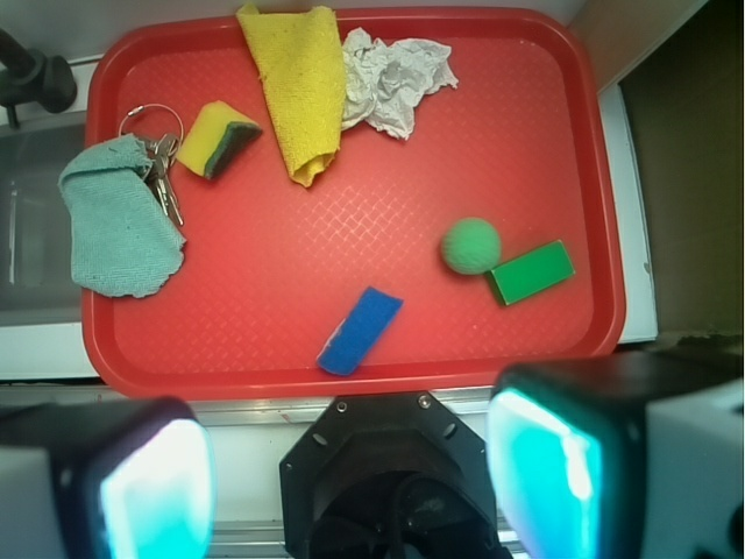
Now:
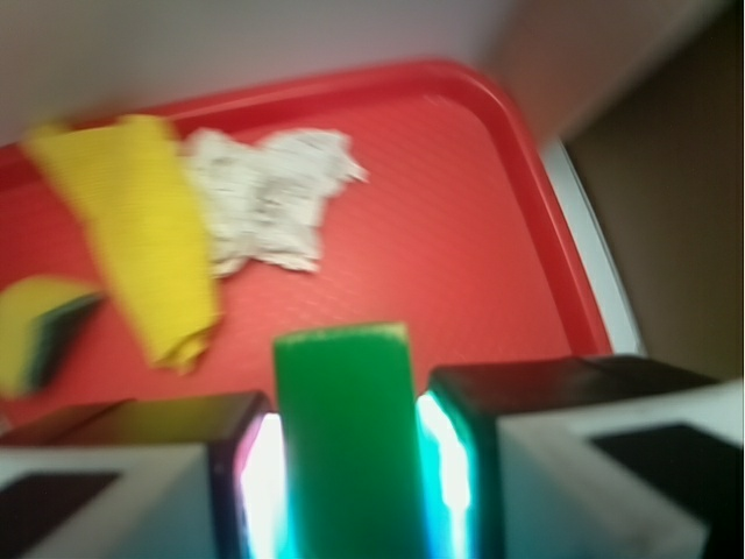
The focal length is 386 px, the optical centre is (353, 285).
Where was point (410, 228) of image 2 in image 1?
[484, 128]
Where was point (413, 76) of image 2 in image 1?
[514, 20]
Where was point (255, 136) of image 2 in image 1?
[389, 42]
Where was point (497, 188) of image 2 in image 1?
[558, 116]
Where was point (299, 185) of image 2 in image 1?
[413, 80]
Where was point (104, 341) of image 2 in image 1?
[260, 153]
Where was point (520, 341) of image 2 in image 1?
[546, 229]
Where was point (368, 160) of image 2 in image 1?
[466, 74]
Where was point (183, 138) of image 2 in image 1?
[340, 32]
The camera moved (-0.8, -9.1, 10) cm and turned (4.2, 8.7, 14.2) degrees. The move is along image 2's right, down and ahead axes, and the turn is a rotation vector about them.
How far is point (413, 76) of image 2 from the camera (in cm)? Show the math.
Same point in image 1: (514, 20)
Lens distortion: too large to triangulate
Depth by eye ≈ 24.6 cm
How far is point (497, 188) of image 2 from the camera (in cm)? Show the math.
Same point in image 1: (558, 116)
Lens distortion: too large to triangulate
Depth by eye ≈ 25.6 cm
